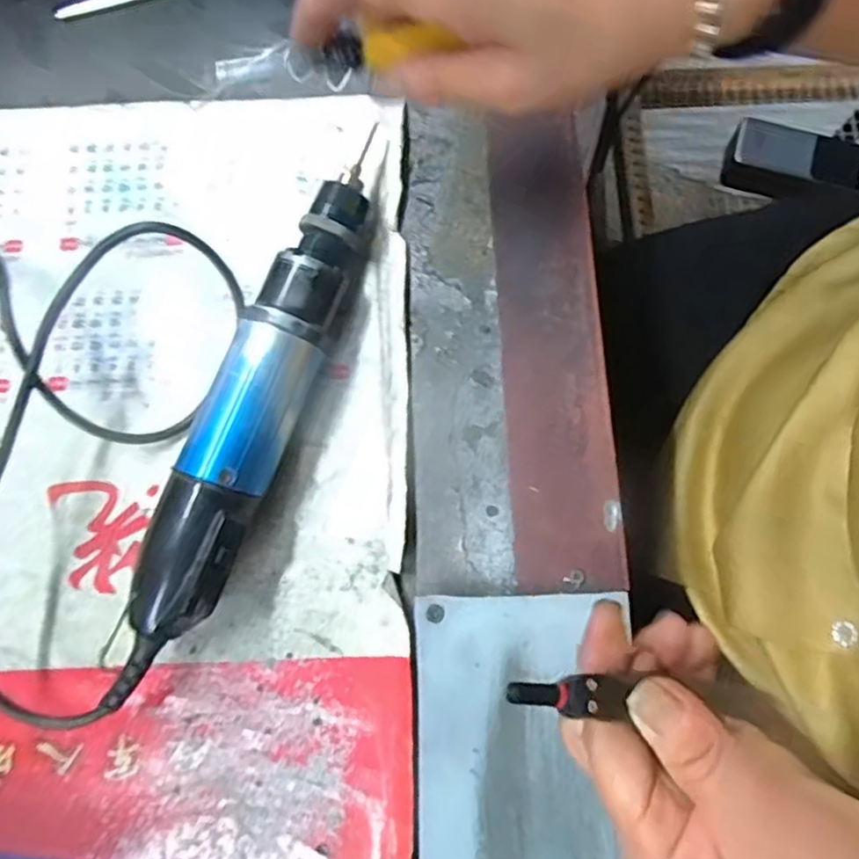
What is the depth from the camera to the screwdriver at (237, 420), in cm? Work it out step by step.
Edge pixels: (374, 128), (115, 708)
Actual size across the view ~ 28.2 cm
Size in pixels = sqrt((374 - 115)**2 + (708 - 128)**2) = 635 px
Focal length ~ 690 px
Depth = focal length * actual size / size in pixels = 690 * 28.2 / 635 = 30.6 cm
